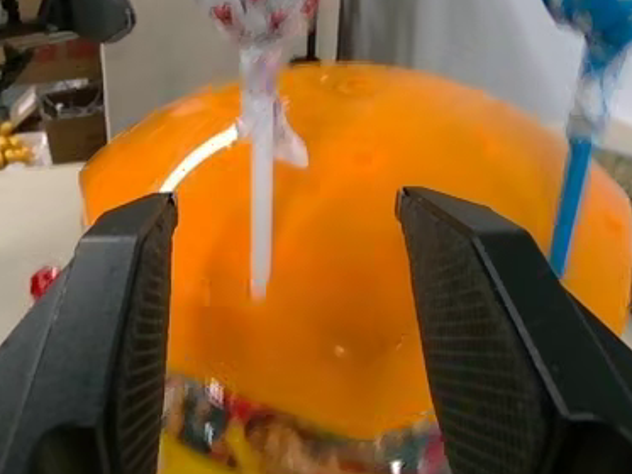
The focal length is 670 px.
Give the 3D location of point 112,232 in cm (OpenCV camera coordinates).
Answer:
(-2.4, -0.1, 7.7)

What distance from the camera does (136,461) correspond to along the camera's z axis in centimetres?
6.7

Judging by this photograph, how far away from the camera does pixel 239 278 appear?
0.13m

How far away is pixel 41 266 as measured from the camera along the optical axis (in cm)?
47.8

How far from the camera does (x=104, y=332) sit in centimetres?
6.4

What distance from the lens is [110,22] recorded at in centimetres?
26.1

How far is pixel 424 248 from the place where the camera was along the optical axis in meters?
0.10

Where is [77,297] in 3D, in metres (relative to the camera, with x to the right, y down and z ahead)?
(-0.025, 0.006, 0.067)

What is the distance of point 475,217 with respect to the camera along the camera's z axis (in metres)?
0.08

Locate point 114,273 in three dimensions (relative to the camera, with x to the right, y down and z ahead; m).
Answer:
(-0.021, 0.004, 0.070)

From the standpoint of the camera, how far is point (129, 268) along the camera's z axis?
7.1 cm

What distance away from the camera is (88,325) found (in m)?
0.07
